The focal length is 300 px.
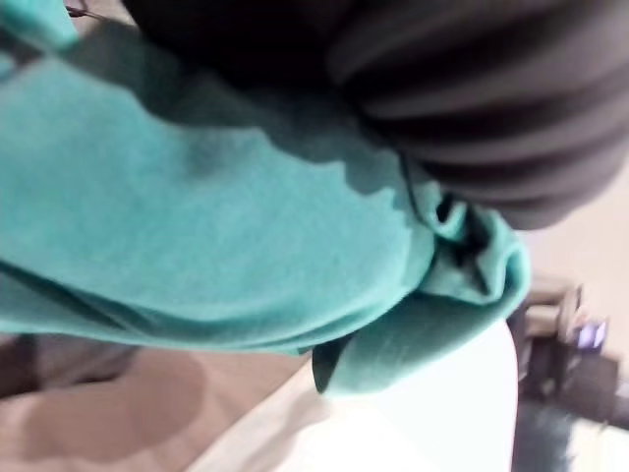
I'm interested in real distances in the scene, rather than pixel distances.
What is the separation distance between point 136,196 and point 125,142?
1.4 centimetres

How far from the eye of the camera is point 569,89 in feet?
0.22

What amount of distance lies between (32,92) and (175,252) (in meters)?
0.05

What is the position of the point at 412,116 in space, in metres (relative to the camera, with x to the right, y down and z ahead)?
(0.025, -0.036, 0.082)

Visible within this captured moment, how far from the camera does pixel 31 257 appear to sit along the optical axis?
0.280 ft

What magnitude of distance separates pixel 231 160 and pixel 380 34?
1.83 inches

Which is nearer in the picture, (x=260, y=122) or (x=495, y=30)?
(x=495, y=30)

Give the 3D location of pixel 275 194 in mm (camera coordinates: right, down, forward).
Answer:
(-14, -15, 86)

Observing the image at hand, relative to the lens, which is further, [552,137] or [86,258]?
[86,258]

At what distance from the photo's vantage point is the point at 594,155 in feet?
0.22

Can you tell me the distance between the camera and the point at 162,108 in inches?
2.81

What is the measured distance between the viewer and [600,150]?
68mm

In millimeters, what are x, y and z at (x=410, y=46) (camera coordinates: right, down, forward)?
(20, -45, 69)

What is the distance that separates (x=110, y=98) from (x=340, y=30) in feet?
0.19

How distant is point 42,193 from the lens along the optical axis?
74 mm

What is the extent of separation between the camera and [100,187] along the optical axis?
0.253 feet

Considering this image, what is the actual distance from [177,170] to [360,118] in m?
0.06

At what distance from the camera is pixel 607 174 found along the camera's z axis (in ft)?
0.25

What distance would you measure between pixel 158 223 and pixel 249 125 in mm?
39

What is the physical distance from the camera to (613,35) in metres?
0.06

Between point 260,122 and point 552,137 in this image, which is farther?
point 260,122
